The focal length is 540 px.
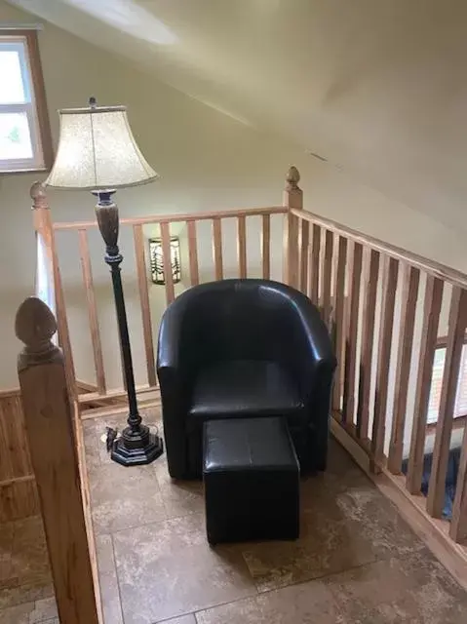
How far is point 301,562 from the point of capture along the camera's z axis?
75.7 inches

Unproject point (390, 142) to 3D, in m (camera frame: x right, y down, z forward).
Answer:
(0.70, -0.76, 2.41)

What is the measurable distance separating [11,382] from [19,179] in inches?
60.8

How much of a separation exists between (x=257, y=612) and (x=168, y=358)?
3.16 feet

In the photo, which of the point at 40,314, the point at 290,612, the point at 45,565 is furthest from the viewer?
the point at 45,565

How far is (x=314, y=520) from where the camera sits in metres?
2.11

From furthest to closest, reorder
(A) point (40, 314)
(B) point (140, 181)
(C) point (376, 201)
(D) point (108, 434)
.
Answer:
(C) point (376, 201)
(D) point (108, 434)
(B) point (140, 181)
(A) point (40, 314)

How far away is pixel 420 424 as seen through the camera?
6.61ft

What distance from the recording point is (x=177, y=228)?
4102mm

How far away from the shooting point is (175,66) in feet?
10.6

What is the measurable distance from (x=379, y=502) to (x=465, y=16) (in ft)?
5.76

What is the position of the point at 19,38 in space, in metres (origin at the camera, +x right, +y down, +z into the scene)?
(-1.44, -1.84, 3.61)

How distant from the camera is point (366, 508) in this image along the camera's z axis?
218cm

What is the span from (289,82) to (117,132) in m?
0.85

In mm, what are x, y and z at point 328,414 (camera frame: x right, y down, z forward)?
(390, 425, 2215)

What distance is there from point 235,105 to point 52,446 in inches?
113

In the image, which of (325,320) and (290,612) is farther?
(325,320)

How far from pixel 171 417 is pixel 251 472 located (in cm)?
48

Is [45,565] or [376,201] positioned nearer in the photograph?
[45,565]

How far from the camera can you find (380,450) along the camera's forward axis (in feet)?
7.59

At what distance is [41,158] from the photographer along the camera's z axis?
12.6ft

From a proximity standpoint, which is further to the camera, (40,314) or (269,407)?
(269,407)

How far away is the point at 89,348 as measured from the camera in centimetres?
425
